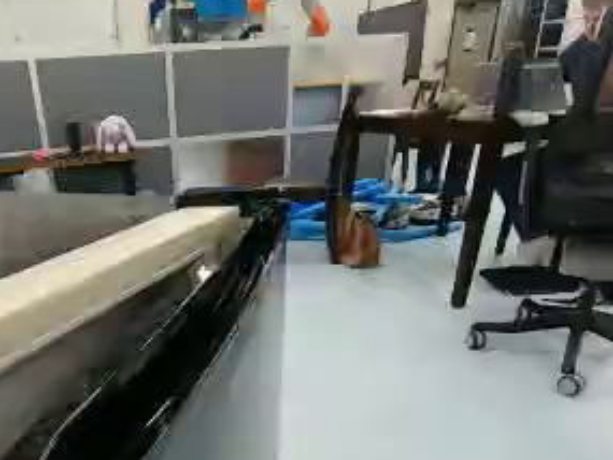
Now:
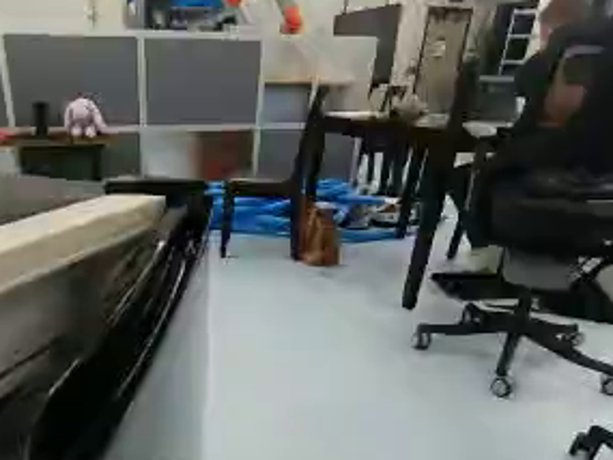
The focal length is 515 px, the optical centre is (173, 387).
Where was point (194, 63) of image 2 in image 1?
[222, 73]
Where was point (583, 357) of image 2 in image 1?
out of view
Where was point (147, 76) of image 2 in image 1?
[176, 89]
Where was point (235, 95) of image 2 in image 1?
[264, 102]
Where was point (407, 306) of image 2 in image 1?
[457, 305]
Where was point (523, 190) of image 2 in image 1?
[581, 178]
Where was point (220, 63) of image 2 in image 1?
[248, 71]
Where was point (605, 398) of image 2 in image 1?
out of view
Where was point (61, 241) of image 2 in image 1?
[148, 260]
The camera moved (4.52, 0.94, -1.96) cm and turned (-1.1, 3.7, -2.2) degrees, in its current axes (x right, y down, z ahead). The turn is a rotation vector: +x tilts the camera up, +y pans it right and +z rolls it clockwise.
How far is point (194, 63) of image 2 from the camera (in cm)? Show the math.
Match in image 1: (222, 73)
Lens distortion: small
Corrected for the turn = (222, 73) rotated by (1.1, -3.7, 2.2) degrees = (201, 62)
Parallax in x = 201 − 194 = 7 px, too small to triangulate
Depth by eye ≈ 341.1 cm
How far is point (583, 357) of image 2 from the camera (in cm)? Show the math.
Match in image 1: out of view, so can't triangulate
Depth by eye ≈ 182.1 cm
